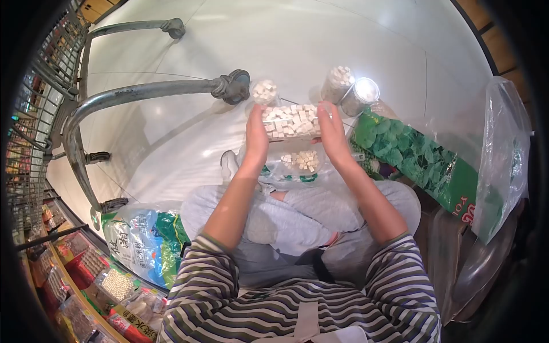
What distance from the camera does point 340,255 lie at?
1.325 feet

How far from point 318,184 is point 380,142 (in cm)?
22.1

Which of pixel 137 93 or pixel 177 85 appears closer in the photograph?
pixel 137 93

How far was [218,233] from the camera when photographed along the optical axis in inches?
13.41

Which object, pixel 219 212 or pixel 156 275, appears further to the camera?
pixel 156 275

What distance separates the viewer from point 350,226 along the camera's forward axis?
39.2 centimetres

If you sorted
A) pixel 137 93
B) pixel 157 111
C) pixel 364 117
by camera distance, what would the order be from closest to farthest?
pixel 137 93, pixel 364 117, pixel 157 111

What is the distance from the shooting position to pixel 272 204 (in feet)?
1.45

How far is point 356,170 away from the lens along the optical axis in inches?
12.15

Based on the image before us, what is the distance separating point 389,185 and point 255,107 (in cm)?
35.4

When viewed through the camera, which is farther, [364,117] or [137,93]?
[364,117]

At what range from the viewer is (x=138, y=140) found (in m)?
0.62

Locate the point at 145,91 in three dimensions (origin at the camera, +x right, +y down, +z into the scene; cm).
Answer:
(-26.5, -17.5, 26.0)

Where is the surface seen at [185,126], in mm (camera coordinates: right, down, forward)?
(-335, -187, 596)

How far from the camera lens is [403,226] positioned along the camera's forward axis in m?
0.28

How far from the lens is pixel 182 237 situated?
1.790ft

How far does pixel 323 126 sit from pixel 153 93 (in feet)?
1.20

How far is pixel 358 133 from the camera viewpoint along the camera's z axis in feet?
1.50

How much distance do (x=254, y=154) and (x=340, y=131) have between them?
0.17 m

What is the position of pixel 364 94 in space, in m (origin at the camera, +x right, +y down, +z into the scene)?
(0.247, -0.220, 0.394)

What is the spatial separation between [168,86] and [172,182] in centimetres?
41.4

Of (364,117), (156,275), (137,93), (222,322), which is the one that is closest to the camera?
(222,322)

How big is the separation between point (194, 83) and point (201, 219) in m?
0.32
